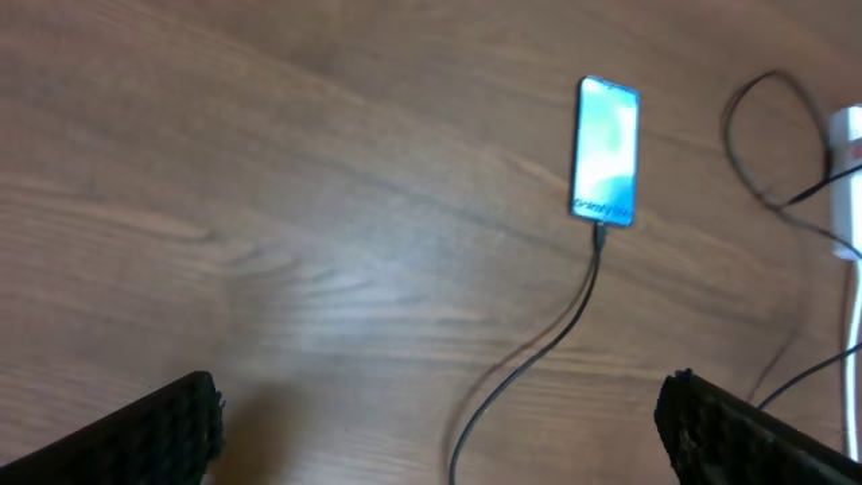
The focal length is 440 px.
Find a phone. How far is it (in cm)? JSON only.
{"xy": [609, 101], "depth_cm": 47.5}
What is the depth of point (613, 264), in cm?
45.7
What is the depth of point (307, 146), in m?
0.38
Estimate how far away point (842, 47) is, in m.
0.63
